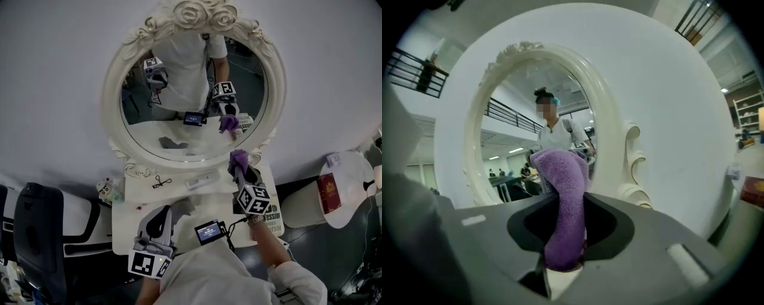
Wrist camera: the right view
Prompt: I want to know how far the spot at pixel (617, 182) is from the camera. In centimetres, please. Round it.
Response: 17 centimetres.

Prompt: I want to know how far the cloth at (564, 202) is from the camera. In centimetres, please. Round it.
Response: 9 centimetres.

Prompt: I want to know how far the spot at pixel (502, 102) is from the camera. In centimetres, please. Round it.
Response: 290 centimetres.

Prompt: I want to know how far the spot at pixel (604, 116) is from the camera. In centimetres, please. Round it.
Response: 17 centimetres.

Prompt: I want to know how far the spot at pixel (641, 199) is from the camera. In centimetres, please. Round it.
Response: 16 centimetres.

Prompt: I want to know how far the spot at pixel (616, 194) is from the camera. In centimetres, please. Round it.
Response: 17 centimetres.

